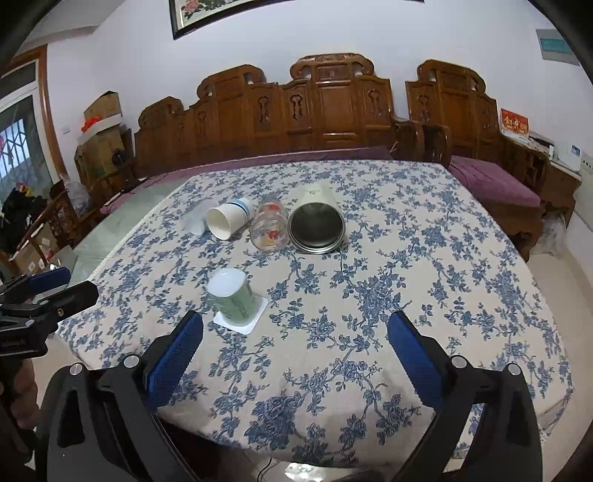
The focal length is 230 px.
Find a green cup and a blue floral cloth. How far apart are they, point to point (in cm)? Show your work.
Green cup: pixel (229, 288), depth ≈ 25.6 cm
Blue floral cloth: pixel (315, 387), depth ≈ 20.8 cm
Offset across the image ≈ 13.9 cm
Depth offset = 25.6 - 20.8 = 4.8 cm
Total distance = √(offset across the image² + depth offset²) = √(13.9² + 4.8²) = 14.7 cm
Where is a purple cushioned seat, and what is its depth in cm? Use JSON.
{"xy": [484, 180], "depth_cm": 73.1}
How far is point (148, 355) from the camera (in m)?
0.070
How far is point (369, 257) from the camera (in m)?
0.350
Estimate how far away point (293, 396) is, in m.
0.202
